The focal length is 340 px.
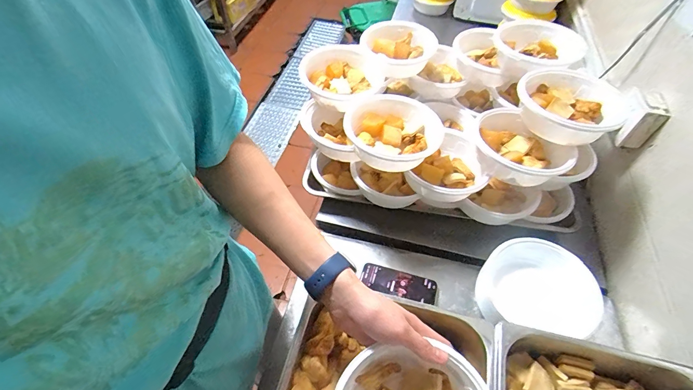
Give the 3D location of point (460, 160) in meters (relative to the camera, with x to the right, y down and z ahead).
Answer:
(0.231, -0.070, 0.698)

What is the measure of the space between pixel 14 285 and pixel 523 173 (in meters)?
0.590

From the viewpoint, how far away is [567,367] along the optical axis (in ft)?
1.590

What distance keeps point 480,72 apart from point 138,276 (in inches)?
29.39

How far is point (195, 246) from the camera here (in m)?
0.314

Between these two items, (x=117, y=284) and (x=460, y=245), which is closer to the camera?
(x=117, y=284)

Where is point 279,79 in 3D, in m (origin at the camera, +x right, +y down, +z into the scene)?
(-0.473, -0.812, 2.424)

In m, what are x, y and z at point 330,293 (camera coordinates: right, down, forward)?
(-0.017, 0.107, 0.378)

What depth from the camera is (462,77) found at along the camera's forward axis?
84.2 centimetres

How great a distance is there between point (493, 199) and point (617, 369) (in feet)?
1.119

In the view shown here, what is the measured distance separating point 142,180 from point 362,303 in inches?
9.37

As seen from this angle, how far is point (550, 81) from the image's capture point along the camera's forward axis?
0.679 metres

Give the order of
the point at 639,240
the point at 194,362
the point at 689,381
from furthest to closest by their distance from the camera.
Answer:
the point at 639,240 → the point at 689,381 → the point at 194,362

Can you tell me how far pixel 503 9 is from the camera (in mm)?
1157

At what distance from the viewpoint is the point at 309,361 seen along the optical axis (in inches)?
18.15

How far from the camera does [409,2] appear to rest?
1.395 m

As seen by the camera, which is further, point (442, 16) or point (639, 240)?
point (442, 16)

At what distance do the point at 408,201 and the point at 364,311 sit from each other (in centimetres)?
33.1

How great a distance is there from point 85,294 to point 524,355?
54.9 centimetres

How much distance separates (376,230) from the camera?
2.459ft

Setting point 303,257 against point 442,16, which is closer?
point 303,257

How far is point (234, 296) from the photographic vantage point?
0.418m

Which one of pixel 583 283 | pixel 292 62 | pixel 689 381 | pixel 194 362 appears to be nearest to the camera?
pixel 194 362
